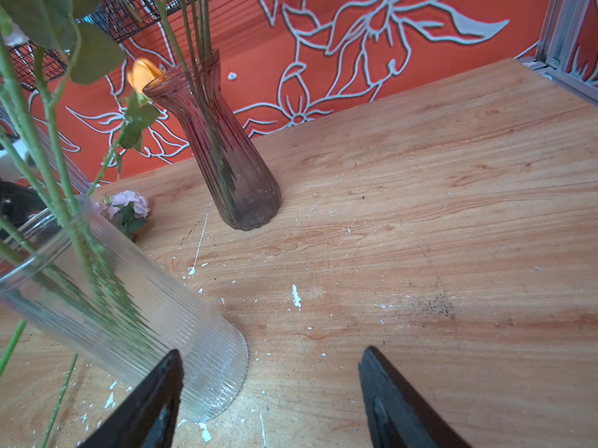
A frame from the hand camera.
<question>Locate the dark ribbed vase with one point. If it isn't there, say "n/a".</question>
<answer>(230, 155)</answer>
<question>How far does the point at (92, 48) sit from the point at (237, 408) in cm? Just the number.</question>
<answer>28</answer>
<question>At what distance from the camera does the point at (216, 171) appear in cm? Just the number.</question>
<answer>33</answer>
